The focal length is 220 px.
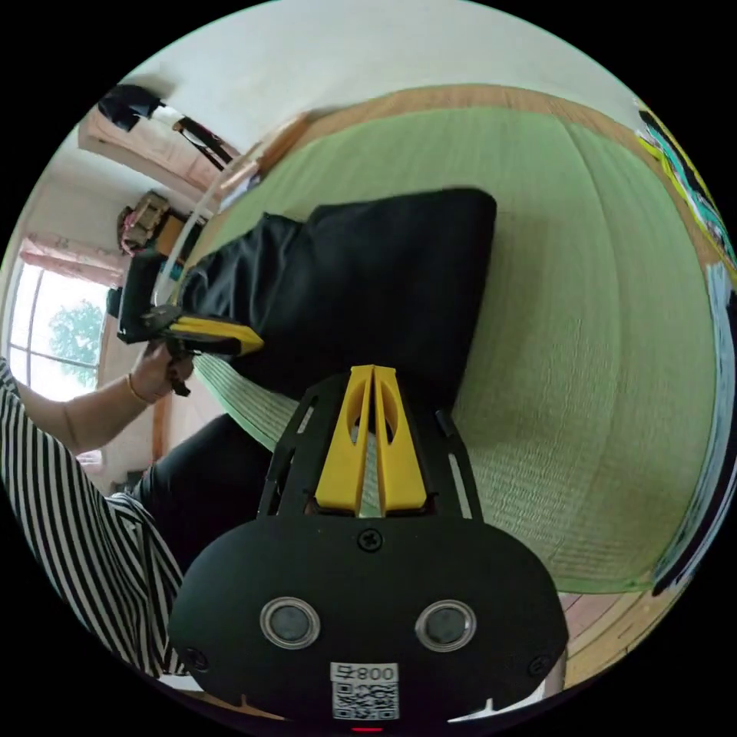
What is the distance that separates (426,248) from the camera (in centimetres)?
25.7

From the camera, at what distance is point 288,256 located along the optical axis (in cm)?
40.2

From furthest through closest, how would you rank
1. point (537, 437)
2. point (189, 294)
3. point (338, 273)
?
point (189, 294) → point (338, 273) → point (537, 437)

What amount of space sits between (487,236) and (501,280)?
6.1 cm

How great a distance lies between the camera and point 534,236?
0.213 metres

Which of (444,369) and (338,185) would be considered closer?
(444,369)

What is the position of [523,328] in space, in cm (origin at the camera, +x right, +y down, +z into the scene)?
(17.8, -5.4, 21.6)

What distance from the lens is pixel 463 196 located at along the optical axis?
0.724 ft

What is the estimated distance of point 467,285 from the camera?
0.228 m

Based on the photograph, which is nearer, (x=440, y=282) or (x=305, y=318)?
(x=440, y=282)

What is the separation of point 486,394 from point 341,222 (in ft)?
1.247

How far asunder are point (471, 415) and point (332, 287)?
10.95 inches

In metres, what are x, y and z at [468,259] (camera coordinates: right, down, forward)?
(0.115, -0.139, 0.226)

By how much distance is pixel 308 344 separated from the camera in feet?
1.067

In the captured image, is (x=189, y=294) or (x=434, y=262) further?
(x=189, y=294)

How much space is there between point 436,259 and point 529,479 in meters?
0.289

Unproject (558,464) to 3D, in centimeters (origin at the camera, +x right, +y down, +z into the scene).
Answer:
(20.9, 10.1, 17.7)

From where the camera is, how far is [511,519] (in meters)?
0.187

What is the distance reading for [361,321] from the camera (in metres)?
0.295

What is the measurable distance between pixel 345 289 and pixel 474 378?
0.226 metres

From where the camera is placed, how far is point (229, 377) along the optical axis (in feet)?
1.356

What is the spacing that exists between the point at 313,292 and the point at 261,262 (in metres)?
0.241

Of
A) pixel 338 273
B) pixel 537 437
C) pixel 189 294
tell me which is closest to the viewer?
pixel 537 437
